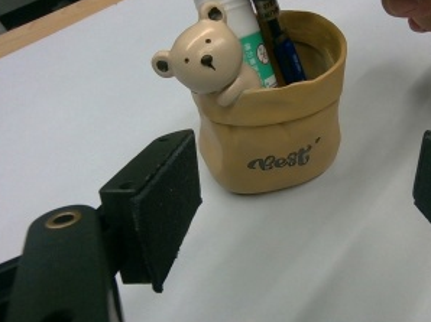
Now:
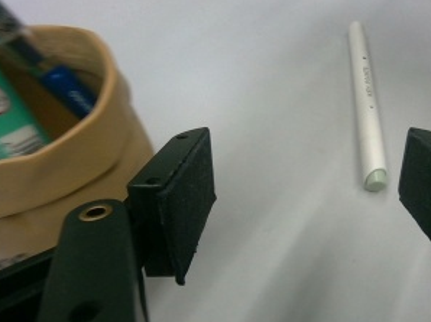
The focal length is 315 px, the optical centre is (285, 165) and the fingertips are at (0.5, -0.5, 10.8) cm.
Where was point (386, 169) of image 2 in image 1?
out of view
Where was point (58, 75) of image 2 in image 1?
[288, 44]
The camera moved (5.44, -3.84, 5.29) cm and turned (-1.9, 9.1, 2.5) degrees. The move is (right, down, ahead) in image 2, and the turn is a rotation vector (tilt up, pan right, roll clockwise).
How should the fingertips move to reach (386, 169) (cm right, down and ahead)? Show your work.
Match in image 1: out of view, so can't triangulate
Depth ≈ 16.5 cm
Right of the camera = (x - centre x) × depth / focal length = (386 - 285) × 16.5 / 315 = 5.3 cm
Down from the camera = (y - centre y) × depth / focal length = (169 - 165) × 16.5 / 315 = 0.2 cm
Offset = (right, down, depth) - fingertips = (5.3, 0.2, 16.5) - (0.5, -0.5, 10.8) = (4.8, 0.7, 5.7) cm
Would closing now pinch that exact spot? no
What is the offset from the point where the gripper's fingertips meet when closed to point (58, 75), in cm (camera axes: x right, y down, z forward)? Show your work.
Match in image 1: (288, 44)
Lens distortion: small
With the camera's turn undone = (288, 44) rotated by (1.9, -9.1, -2.5) degrees = (232, 31)
Disparity in x = 232 - 58 = 174 px
Pixels from centre = 232 - 285 = -53 px
Depth = (focal length × move right - pixels from centre × move ahead) / disparity = (315 × 5.44 - (-53) × 5.29) / 174 = (1713.6 - (-280.37)) / 174 = 1993.97 / 174 = 11.5 cm
Right of the camera = (x - centre x) × depth / focal length = (58 - 285) × 11.5 / 315 = -8.3 cm
Down from the camera = (y - centre y) × depth / focal length = (75 - 165) × 11.5 / 315 = -3.3 cm
Offset = (right, down, depth) - fingertips = (-8.3, -3.3, 11.5) - (0.5, -0.5, 10.8) = (-8.8, -2.8, 0.7) cm
Would closing now pinch that exact spot? no
